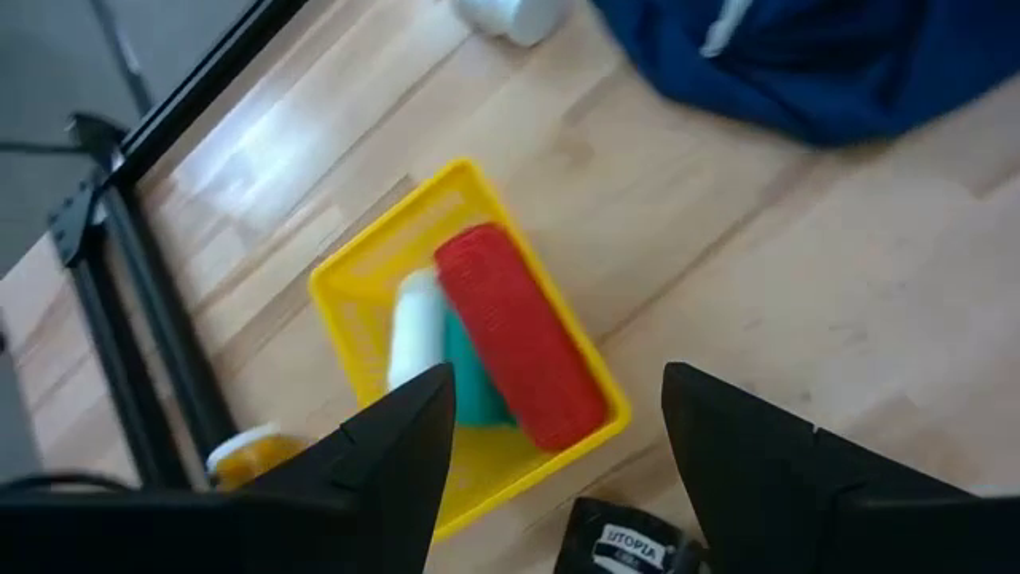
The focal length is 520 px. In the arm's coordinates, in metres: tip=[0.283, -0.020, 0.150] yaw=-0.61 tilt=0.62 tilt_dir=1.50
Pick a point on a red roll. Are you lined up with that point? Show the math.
Red roll: pixel (518, 335)
Going straight down, the gripper lands at: (647, 381)
Offset right in the picture ≈ -0.047 m
Offset up in the picture ≈ 0.020 m
Picture right, in the arm's axes = (cos(yaw), sin(yaw)) = (cos(-0.61), sin(-0.61)) = (0.820, -0.573)
Picture up, in the arm's axes = (-sin(yaw), cos(yaw)) = (0.573, 0.820)
Move = offset right × picture right + offset up × picture up = -0.047 × (0.820, -0.573) + 0.020 × (0.573, 0.820) = (-0.027, 0.043) m
Goal = tip + move = (0.283, -0.020) + (-0.027, 0.043) = (0.256, 0.023) m
Length of the move = √((-0.027)² + 0.043²) = 0.051 m
Lined up (within 0.02 m)? 0.051 ≥ 0.02, so no
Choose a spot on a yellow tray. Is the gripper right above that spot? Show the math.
Yellow tray: pixel (354, 300)
Going straight down, the gripper lands at: (647, 381)
Offset right in the picture ≈ -0.161 m
Offset up in the picture ≈ 0.046 m
Picture right, in the arm's axes = (cos(yaw), sin(yaw)) = (cos(-0.61), sin(-0.61)) = (0.820, -0.573)
Picture up, in the arm's axes = (-sin(yaw), cos(yaw)) = (0.573, 0.820)
Move = offset right × picture right + offset up × picture up = -0.161 × (0.820, -0.573) + 0.046 × (0.573, 0.820) = (-0.106, 0.130) m
Goal = tip + move = (0.283, -0.020) + (-0.106, 0.130) = (0.177, 0.110) m
Length of the move = √((-0.106)² + 0.130²) = 0.168 m
Lined up (within 0.02 m)? 0.168 ≥ 0.02, so no
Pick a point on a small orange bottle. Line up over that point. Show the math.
Small orange bottle: pixel (246, 456)
Going straight down, the gripper lands at: (647, 381)
Offset right in the picture ≈ -0.228 m
Offset up in the picture ≈ -0.044 m
Picture right, in the arm's axes = (cos(yaw), sin(yaw)) = (cos(-0.61), sin(-0.61)) = (0.820, -0.573)
Picture up, in the arm's axes = (-sin(yaw), cos(yaw)) = (0.573, 0.820)
Move = offset right × picture right + offset up × picture up = -0.228 × (0.820, -0.573) + (-0.044) × (0.573, 0.820) = (-0.212, 0.095) m
Goal = tip + move = (0.283, -0.020) + (-0.212, 0.095) = (0.071, 0.075) m
Length of the move = √((-0.212)² + 0.095²) = 0.232 m
Lined up before moving (within 0.02 m)? 0.232 ≥ 0.02, so no
